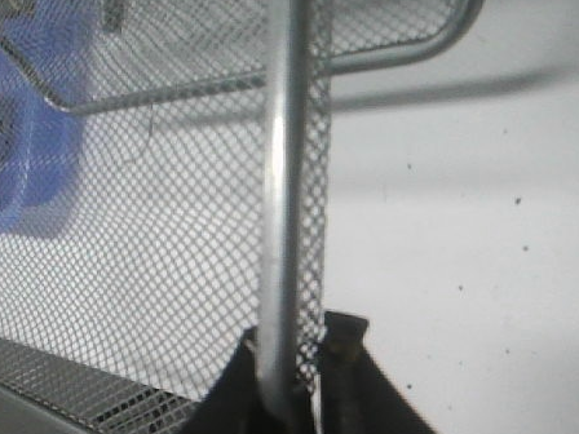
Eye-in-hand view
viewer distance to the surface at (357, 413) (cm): 8.4
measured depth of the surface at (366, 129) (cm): 23.5
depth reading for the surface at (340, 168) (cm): 24.2
